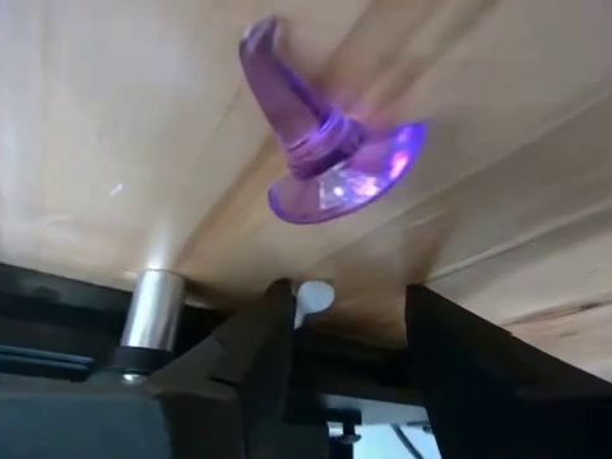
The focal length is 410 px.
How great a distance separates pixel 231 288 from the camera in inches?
4.26

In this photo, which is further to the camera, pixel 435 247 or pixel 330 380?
pixel 330 380

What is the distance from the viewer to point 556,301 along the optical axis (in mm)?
106

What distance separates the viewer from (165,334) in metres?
0.105

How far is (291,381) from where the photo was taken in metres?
0.127

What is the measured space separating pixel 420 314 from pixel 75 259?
82mm

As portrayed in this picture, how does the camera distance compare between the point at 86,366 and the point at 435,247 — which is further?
the point at 86,366

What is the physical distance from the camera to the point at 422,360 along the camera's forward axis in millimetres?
88

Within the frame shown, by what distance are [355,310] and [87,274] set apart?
2.88 inches

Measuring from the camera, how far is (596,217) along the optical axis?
72 millimetres

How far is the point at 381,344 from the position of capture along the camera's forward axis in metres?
0.150

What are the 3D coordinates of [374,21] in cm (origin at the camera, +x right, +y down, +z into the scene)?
(0.7, -2.1, 4.2)

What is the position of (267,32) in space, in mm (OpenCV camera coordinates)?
(-4, -21, 43)

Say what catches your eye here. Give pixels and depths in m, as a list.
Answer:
- small whitish trinket (314, 297): 0.105 m

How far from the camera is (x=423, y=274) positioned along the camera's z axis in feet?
0.311

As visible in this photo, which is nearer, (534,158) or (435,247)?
(534,158)

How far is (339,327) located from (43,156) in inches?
3.79

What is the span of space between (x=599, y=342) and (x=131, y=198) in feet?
0.500
